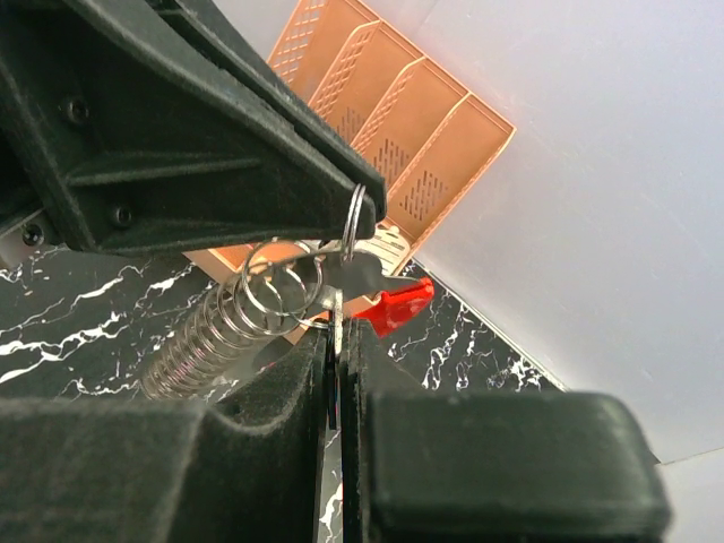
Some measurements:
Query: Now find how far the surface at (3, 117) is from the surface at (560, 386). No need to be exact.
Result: 83 cm.
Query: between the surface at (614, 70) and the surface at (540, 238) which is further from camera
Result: The surface at (540, 238).
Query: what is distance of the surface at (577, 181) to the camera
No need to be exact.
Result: 63 cm.
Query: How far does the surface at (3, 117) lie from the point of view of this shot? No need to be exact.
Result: 10 cm.
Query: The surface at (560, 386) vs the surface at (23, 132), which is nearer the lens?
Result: The surface at (23, 132).
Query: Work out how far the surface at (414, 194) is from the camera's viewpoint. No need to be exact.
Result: 73 cm.
